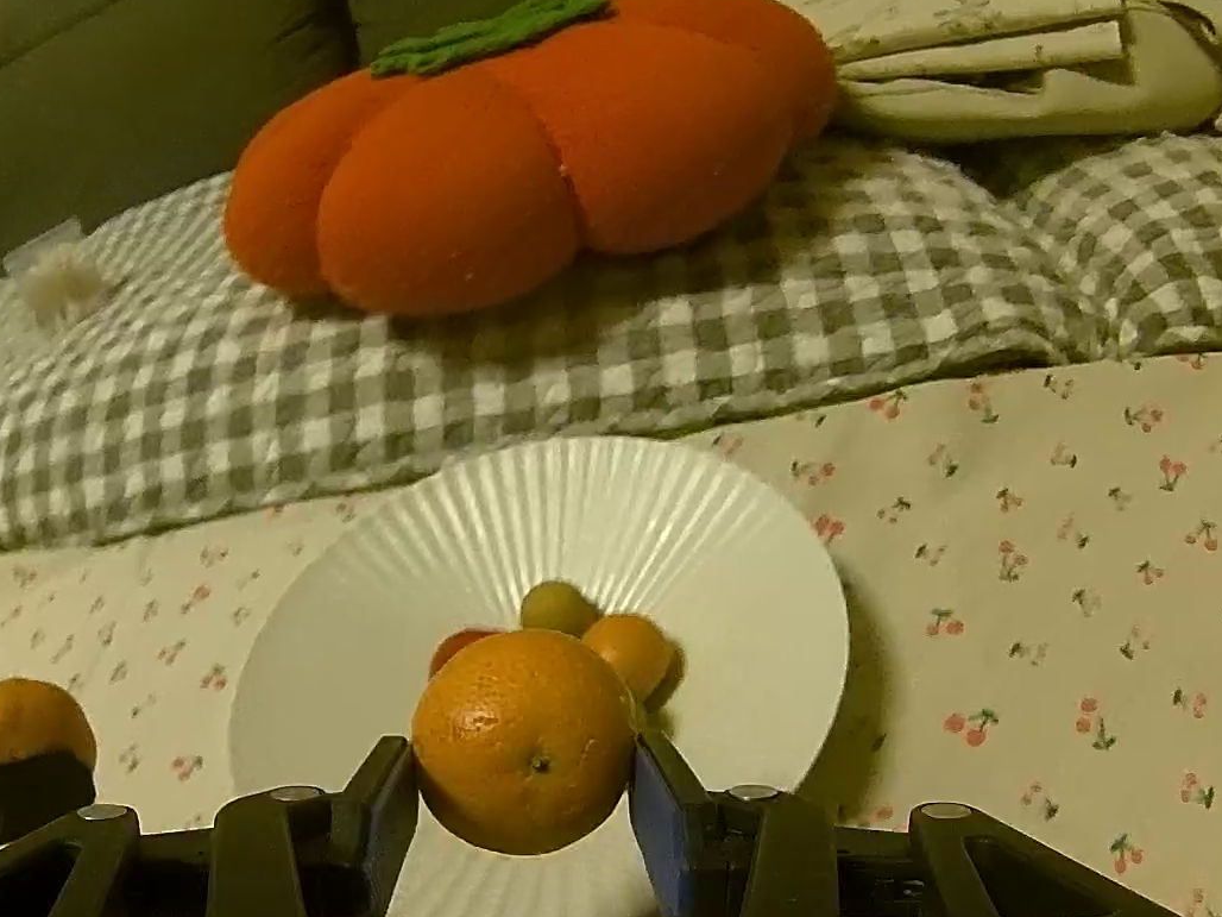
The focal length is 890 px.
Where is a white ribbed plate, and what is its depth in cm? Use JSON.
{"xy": [672, 532], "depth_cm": 32.5}
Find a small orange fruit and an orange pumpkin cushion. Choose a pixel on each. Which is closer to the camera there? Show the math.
Small orange fruit: pixel (652, 651), depth ≈ 28.4 cm
Orange pumpkin cushion: pixel (447, 188), depth ≈ 37.3 cm
Depths: 28.4 < 37.3
Closer to the camera: small orange fruit
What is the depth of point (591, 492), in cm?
34.7
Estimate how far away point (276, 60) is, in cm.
80.4
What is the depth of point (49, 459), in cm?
48.9
